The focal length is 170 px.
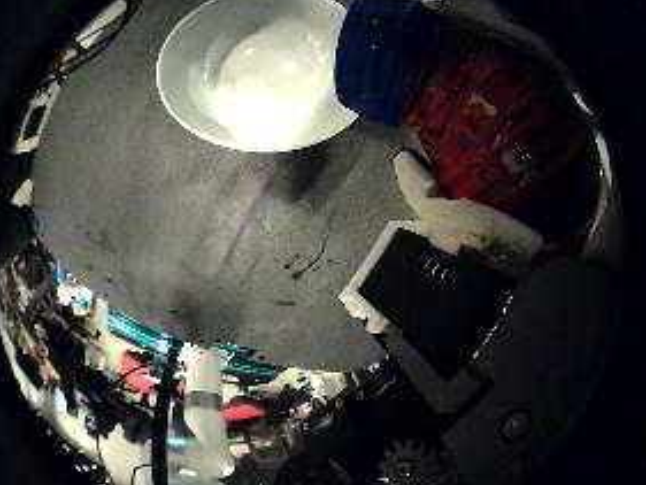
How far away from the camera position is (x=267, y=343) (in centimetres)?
29.7

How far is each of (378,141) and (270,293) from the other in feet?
0.925

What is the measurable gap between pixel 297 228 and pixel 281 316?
158 millimetres

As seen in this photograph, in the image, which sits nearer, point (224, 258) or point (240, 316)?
point (224, 258)

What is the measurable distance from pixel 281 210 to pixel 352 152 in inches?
4.94

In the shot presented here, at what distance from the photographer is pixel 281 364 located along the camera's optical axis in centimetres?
33.5

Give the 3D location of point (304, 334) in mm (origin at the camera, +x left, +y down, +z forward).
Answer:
(34, 182, 319)

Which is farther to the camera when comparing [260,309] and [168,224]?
[260,309]

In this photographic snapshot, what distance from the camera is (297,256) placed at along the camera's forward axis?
9.95 inches

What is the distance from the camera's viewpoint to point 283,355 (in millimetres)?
325

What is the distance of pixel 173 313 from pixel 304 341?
252 millimetres

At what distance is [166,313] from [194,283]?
0.291ft

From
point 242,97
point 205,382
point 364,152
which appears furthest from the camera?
point 205,382

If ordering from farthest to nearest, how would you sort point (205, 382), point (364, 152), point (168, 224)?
1. point (205, 382)
2. point (364, 152)
3. point (168, 224)

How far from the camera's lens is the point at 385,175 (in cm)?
25.7

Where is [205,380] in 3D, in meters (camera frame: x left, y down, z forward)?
(0.281, 0.342, 0.295)

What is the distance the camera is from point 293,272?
0.260 metres

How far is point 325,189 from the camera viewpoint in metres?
0.232

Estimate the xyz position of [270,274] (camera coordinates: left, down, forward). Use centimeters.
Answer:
(7.7, 4.7, 24.8)

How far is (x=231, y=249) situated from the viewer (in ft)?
0.701

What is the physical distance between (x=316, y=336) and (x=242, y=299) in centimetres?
17.7

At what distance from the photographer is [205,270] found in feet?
0.689

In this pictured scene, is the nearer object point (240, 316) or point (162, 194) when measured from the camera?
point (162, 194)
